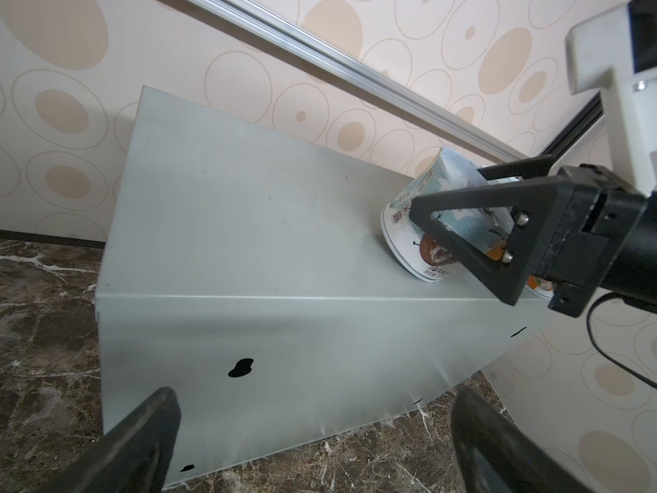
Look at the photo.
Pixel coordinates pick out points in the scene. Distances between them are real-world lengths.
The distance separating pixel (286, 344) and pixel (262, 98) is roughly 407 millimetres.
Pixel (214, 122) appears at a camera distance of 239 millimetres.
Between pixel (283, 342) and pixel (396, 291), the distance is 81 millimetres.
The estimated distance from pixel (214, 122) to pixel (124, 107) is 272 millimetres.
